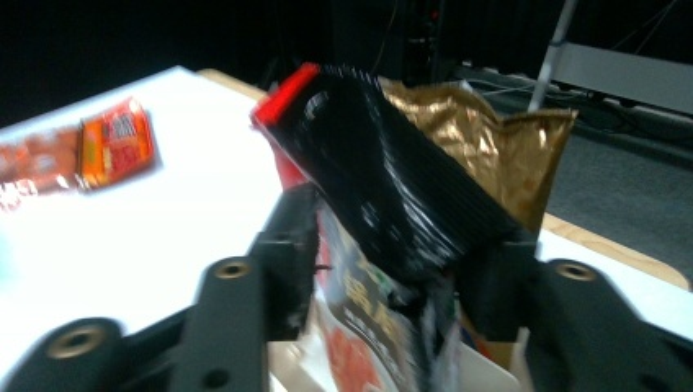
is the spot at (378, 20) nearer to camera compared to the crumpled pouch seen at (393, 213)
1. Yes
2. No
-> 2
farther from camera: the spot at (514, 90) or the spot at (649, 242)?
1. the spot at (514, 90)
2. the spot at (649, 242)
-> 1
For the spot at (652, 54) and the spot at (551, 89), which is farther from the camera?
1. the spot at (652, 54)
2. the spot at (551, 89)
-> 2
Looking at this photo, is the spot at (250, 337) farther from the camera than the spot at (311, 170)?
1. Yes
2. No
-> 2
